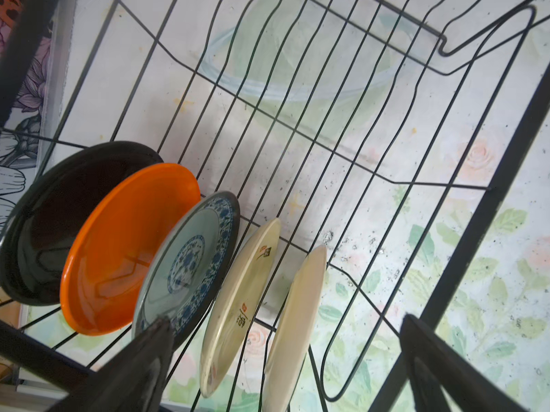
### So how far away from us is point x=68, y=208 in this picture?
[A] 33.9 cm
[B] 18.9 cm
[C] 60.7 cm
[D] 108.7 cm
B

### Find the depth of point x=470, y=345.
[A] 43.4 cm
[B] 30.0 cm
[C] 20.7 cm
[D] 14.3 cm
B

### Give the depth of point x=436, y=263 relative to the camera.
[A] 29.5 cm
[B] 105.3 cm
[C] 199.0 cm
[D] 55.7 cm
A

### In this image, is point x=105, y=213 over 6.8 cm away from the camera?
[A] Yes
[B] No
A

